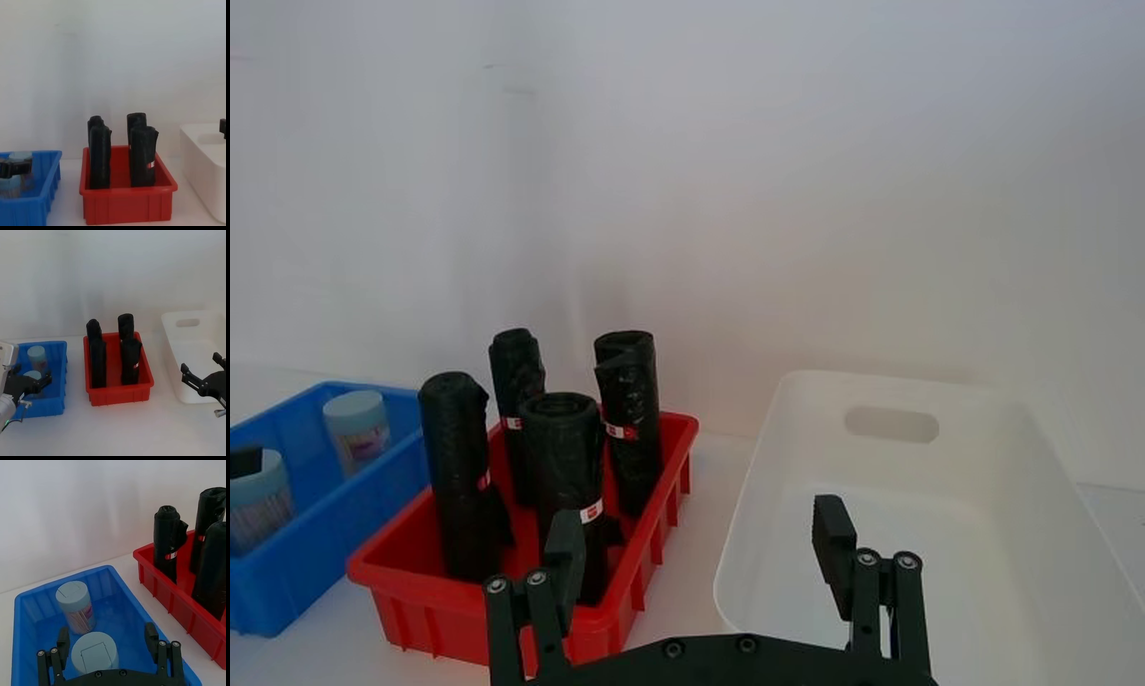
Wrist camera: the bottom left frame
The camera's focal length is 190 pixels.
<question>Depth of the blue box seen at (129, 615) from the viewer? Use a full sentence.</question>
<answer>Along the camera's viewing axis, the blue box seen at (129, 615) is 29.1 cm out.</answer>
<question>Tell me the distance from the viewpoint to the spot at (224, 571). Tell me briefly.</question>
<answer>The depth at the spot at (224, 571) is 22.0 cm.</answer>
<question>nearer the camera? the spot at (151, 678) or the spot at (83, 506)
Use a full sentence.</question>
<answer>Of the spot at (151, 678) and the spot at (83, 506), the camera is closer to the spot at (151, 678).</answer>
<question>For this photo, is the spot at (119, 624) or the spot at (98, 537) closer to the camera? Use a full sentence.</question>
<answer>Comparing the spot at (119, 624) with the spot at (98, 537), the nearer to the camera is the spot at (119, 624).</answer>
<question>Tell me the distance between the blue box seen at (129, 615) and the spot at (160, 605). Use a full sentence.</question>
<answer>The 3D distance between the blue box seen at (129, 615) and the spot at (160, 605) comes to 8.2 cm.</answer>
